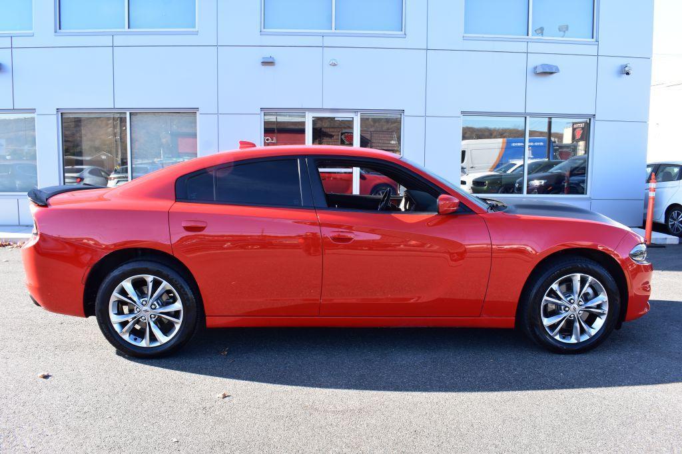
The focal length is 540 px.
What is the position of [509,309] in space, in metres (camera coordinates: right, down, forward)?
(1.31, 0.64, 4.17)

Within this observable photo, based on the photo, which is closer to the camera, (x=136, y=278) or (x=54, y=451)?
(x=54, y=451)

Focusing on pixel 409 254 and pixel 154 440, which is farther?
pixel 409 254

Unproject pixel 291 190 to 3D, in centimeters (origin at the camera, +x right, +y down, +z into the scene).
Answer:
(-39, -29, 419)

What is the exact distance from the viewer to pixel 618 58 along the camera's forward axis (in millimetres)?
11359

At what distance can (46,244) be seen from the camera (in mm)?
4047

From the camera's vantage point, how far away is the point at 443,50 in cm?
1096

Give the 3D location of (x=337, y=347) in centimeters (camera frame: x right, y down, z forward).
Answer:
(-3, 99, 443)

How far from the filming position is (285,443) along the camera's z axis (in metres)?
2.94

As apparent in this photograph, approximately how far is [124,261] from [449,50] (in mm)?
8753

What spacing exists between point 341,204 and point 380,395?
6.81ft

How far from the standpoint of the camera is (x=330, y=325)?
13.7 ft

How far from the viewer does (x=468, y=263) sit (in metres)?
4.07

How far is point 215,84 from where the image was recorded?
10.9 m

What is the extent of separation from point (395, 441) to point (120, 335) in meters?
2.31

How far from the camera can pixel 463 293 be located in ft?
13.5

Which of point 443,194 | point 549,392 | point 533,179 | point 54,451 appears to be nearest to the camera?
point 54,451

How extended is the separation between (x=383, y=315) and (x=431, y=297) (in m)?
0.39

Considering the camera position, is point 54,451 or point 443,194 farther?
point 443,194

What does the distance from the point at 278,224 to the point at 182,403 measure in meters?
1.39

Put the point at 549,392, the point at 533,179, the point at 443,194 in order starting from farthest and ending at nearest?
the point at 533,179 → the point at 443,194 → the point at 549,392

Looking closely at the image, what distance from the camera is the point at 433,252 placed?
4.04m

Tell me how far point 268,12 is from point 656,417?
10.1 meters
